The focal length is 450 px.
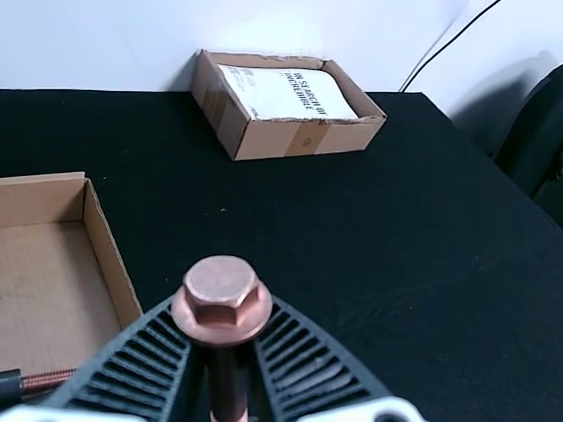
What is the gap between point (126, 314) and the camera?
0.325 metres

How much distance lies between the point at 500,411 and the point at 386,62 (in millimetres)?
568

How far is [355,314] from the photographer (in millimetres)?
422

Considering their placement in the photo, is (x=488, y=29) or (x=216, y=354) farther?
(x=488, y=29)

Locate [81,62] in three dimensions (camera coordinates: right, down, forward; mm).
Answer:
(-233, -173, 524)

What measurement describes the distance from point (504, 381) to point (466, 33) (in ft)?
2.051

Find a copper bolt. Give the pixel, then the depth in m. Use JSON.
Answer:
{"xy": [226, 297], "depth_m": 0.101}

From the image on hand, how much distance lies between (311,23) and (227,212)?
13.15 inches

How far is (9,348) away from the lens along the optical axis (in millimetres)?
296

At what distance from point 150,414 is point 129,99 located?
551 millimetres

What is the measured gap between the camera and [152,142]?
0.522 meters

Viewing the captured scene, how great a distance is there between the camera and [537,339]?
46.9cm

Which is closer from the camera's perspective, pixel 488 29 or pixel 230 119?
pixel 230 119

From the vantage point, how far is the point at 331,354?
0.094m

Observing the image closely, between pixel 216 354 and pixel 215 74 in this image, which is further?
pixel 215 74

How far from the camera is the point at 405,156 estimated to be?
681 millimetres

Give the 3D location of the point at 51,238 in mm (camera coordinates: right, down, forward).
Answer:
(-190, 23, 369)

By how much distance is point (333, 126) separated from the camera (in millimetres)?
590
